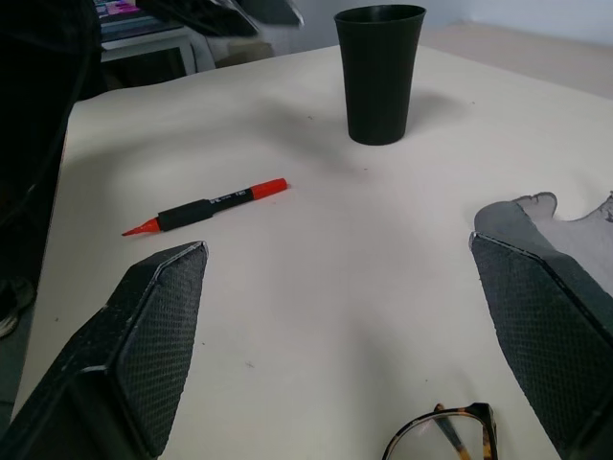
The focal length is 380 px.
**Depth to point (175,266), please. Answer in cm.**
About 8.0 centimetres

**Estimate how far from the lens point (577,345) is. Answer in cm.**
About 6.3 centimetres

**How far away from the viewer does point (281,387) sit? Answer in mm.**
About 190 millimetres

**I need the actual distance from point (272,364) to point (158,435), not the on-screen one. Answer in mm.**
About 139 millimetres

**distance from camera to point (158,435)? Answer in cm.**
About 6.8 centimetres

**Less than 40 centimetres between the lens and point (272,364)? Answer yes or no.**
Yes

